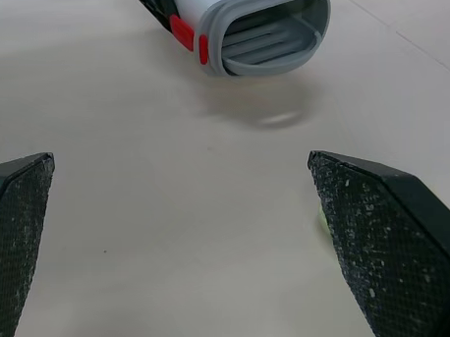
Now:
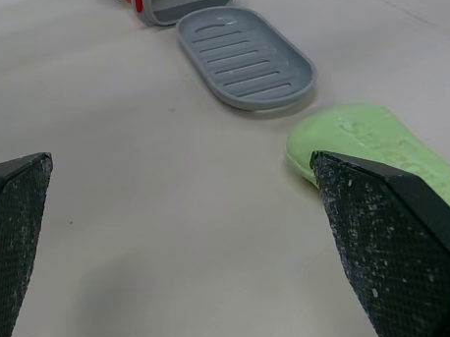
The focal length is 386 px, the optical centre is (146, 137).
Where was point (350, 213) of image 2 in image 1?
on the gripper
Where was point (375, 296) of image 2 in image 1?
on the gripper
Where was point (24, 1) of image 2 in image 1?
[74, 9]
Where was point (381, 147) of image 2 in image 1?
hidden
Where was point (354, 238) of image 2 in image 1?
on the gripper
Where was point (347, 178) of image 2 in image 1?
on the gripper
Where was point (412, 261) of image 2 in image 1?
on the gripper
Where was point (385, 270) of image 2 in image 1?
on the gripper
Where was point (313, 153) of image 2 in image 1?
on the gripper
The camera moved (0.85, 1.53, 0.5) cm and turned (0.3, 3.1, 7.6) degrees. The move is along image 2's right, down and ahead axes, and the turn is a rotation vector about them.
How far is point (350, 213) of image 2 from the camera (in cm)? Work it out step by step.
In image 1: it moves with the camera, so can't triangulate
Estimated depth ≈ 8.5 cm
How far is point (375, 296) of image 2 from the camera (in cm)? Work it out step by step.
In image 1: it moves with the camera, so can't triangulate
Estimated depth ≈ 7.5 cm
